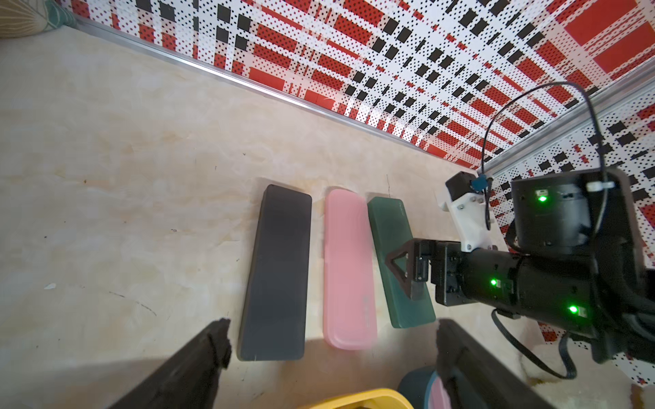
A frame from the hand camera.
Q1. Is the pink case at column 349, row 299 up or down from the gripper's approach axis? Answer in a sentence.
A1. Go down.

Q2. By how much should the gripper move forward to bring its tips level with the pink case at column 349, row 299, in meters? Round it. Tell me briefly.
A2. Close to 0.16 metres.

